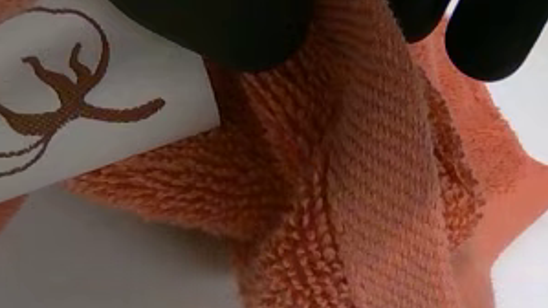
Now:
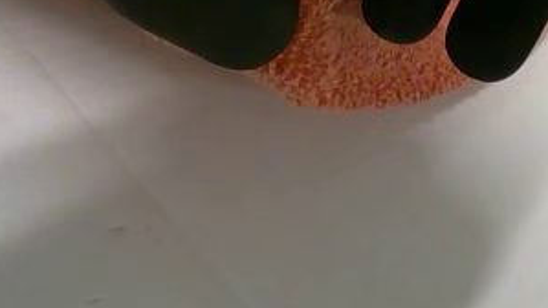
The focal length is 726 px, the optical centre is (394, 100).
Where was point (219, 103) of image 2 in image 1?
[68, 287]
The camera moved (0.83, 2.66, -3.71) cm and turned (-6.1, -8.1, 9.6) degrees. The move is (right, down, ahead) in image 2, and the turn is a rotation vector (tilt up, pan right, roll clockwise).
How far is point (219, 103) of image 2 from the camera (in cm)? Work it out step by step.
Match in image 1: (68, 287)
Lens distortion: small
Corrected for the turn = (68, 287) rotated by (6.1, 8.1, -9.6) degrees = (217, 239)
Shift in y = 239 - 103 = 136 px
Pixels from centre = 239 - 100 = 139 px
Depth = (focal length * move down - pixels from centre * move ahead) / shift = (726 * 2.66 - 139 * (-3.71)) / 136 = (1931.16 - (-515.69)) / 136 = 2446.85 / 136 = 18.0 cm
